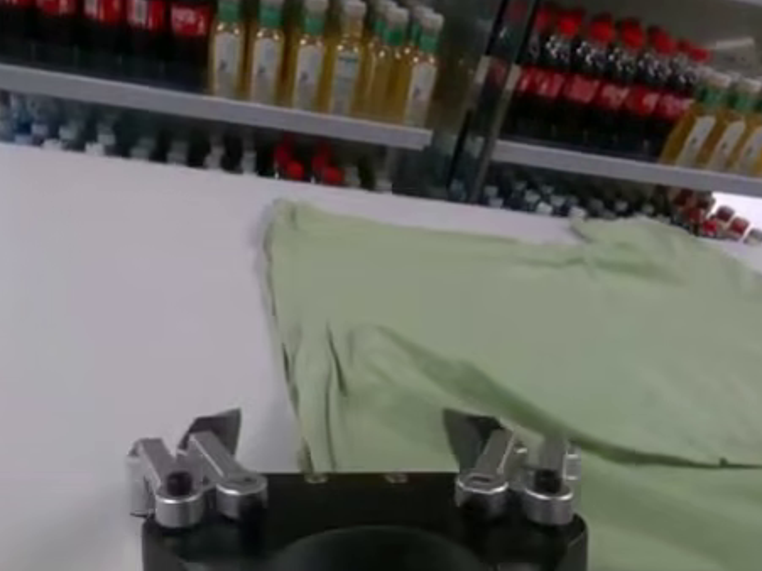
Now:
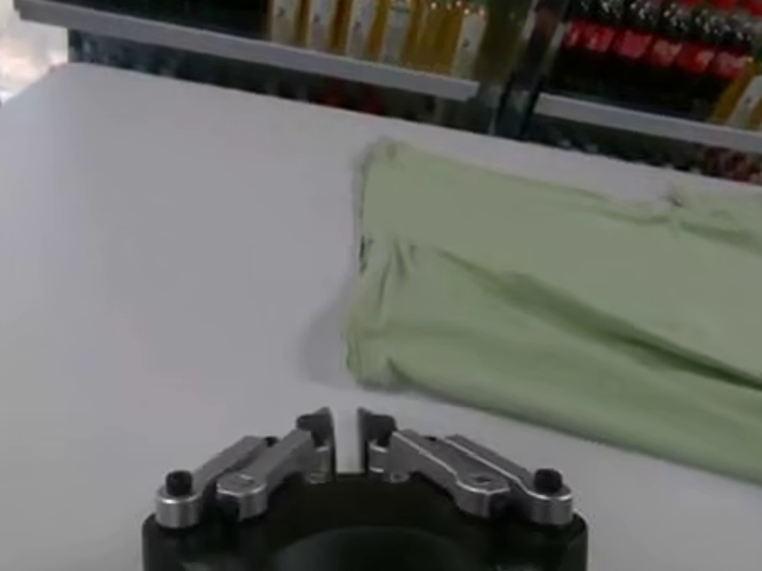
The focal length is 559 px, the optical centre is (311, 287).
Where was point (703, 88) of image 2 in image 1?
[652, 130]
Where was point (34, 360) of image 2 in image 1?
out of view
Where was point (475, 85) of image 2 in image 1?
[429, 133]
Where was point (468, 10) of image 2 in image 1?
[417, 59]
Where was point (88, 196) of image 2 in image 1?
out of view
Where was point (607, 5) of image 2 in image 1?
[555, 51]
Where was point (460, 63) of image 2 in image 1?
[412, 112]
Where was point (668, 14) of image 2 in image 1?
[612, 58]
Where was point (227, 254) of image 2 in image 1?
[158, 400]
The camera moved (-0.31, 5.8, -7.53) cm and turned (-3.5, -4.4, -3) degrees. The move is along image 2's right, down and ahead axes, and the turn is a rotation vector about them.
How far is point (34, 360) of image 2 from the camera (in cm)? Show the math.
In image 1: out of view, so can't triangulate
Depth ≈ 26.5 cm
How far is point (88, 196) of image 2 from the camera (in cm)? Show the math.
In image 1: out of view, so can't triangulate
Depth ≈ 38.7 cm
